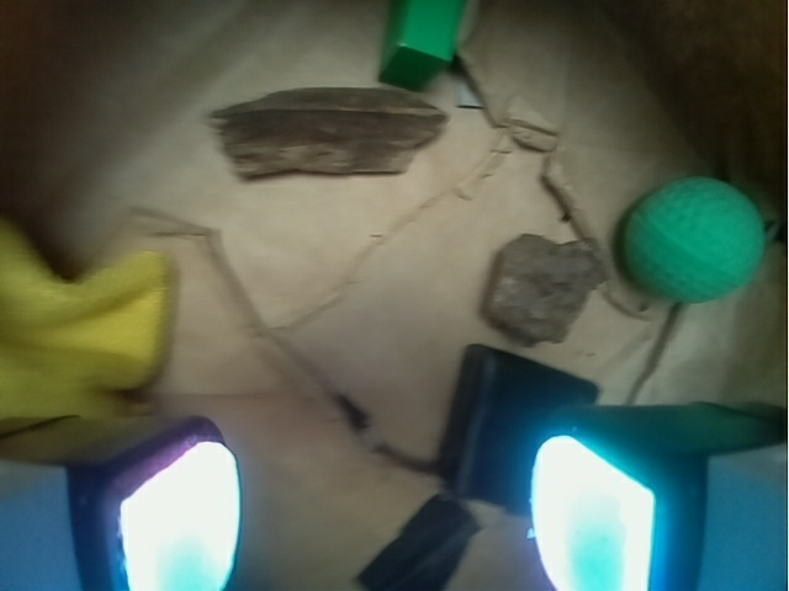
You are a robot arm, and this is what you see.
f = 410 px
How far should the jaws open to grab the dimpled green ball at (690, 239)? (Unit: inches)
1.6
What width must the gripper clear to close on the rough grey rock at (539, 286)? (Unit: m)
0.031
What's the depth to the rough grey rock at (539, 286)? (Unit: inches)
4.7
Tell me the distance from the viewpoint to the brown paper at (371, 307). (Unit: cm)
13.6
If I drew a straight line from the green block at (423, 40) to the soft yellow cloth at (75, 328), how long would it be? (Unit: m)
0.118
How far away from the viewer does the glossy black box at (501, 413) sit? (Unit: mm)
125
